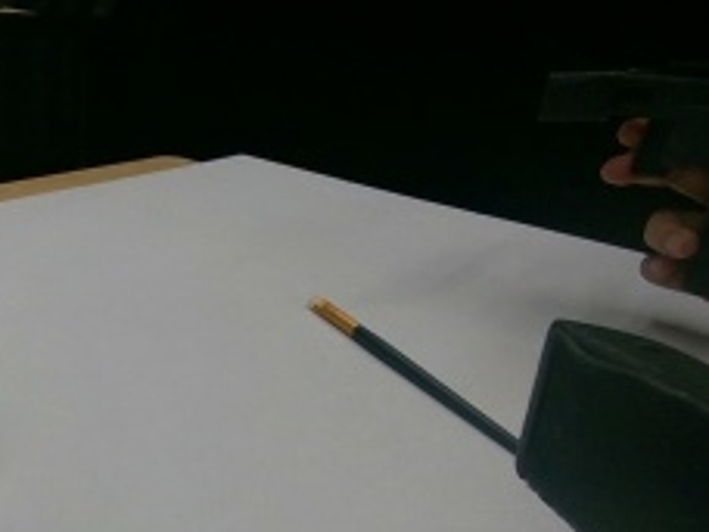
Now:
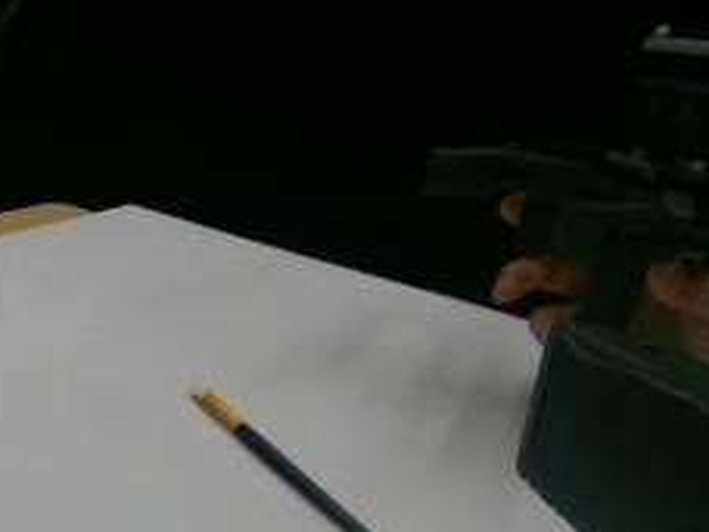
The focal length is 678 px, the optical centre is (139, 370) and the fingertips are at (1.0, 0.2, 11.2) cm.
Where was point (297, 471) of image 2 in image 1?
[414, 366]
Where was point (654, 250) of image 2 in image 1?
out of view
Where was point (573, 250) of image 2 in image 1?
[690, 152]
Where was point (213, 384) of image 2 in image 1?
[331, 295]
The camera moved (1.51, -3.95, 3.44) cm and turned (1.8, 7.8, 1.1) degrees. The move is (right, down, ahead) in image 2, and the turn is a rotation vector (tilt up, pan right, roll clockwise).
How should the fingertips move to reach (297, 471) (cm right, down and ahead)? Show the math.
Match in image 1: (414, 366)
Lens distortion: small
Corrected for the turn = (414, 366) rotated by (-1.8, -7.8, -1.1) degrees = (312, 383)
Parallax in y = 383 - 471 = -88 px
Pixels from centre = 383 - 370 = 13 px
Depth = (focal length · move down - pixels from centre · move ahead) / parallax = (678 · (-3.95) - 13 · 3.44) / (-88) = (-2678.1 - 44.72) / (-88) = -2722.82 / (-88) = 30.9 cm
Right of the camera = (x - centre x) · depth / focal length = (297 - 139) · 30.9 / 678 = 7.2 cm
Down from the camera = (y - centre y) · depth / focal length = (471 - 370) · 30.9 / 678 = 4.6 cm
Offset = (right, down, depth) - fingertips = (7.2, 4.6, 30.9) - (1.0, 0.2, 11.2) = (6.2, 4.4, 19.7) cm
Between the fingers? no
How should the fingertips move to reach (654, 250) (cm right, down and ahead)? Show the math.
Match in image 1: out of view, so can't triangulate
Depth ≈ 27.0 cm
Right of the camera ≈ 20.8 cm
Down from the camera ≈ -4.9 cm
Offset = (right, down, depth) - fingertips = (20.8, -4.9, 27.0) - (1.0, 0.2, 11.2) = (19.8, -5.1, 15.8) cm
Between the fingers? no
